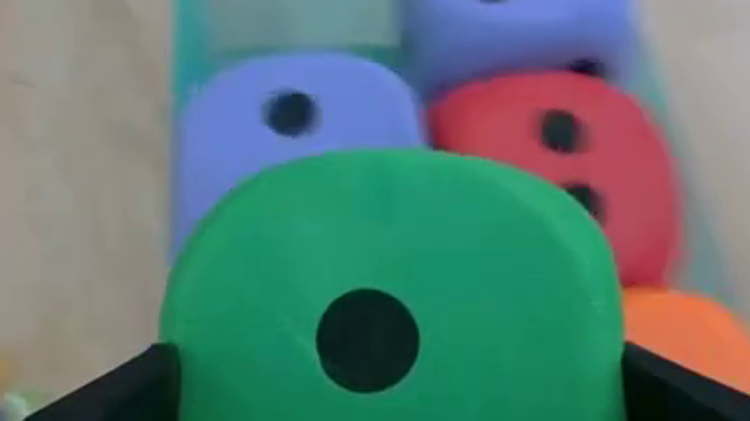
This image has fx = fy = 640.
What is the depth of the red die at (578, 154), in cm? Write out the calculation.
Actual span ≈ 7.9 cm
Edge pixels: (479, 82), (680, 228)
Span in pixels = √((680 − 479)² + (228 − 82)²) = 248 px
Depth = focal length × actual span / span in pixels = 640 × 7.9 / 248 = 20.4 cm
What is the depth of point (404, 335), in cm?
9.1
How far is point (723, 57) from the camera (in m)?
0.336
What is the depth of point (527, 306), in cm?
9.1
